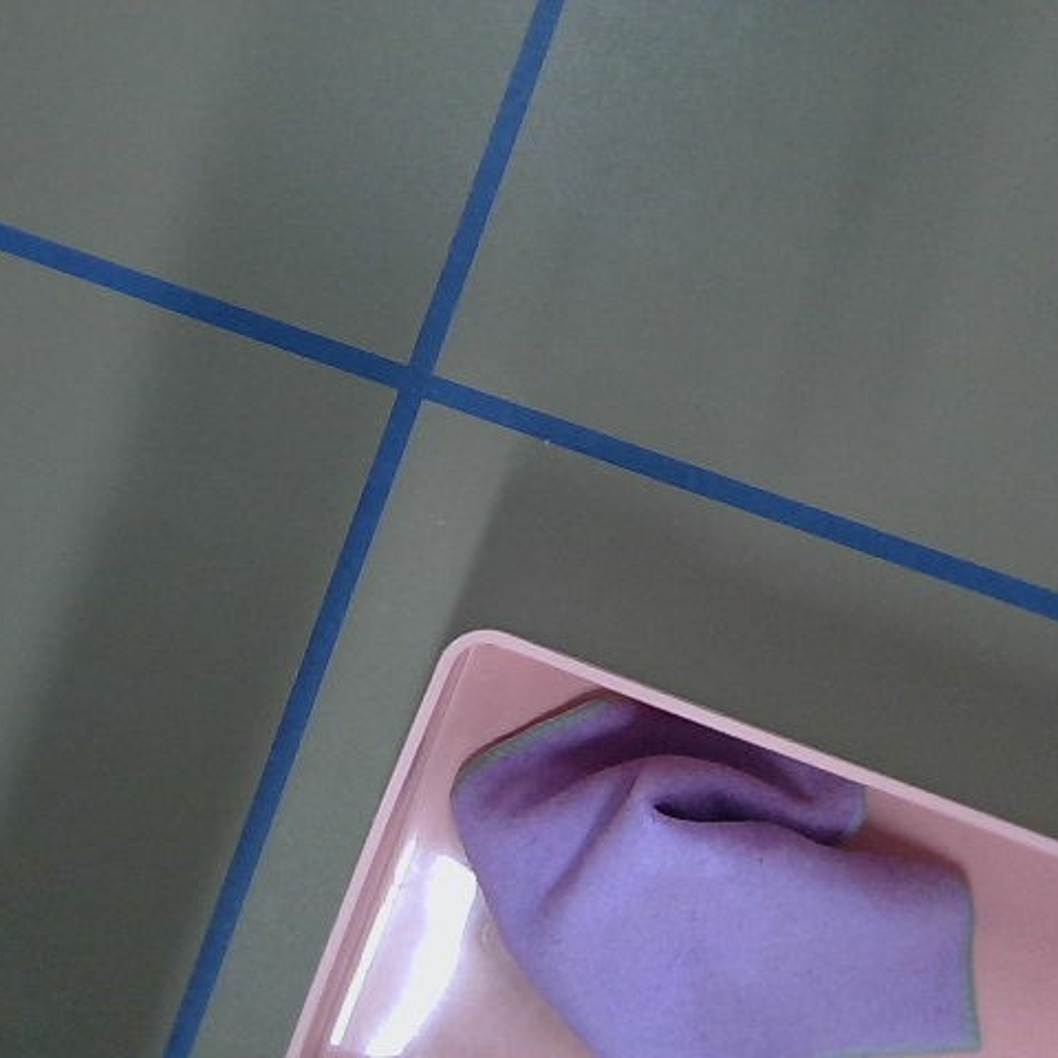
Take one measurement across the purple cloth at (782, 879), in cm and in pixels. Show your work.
True span ≈ 17.9 cm
Edges: (479, 879), (959, 879)
Span in the image = 959 - 479 = 480 px
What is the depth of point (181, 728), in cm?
40.2
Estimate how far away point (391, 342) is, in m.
0.400
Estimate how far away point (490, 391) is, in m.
0.399
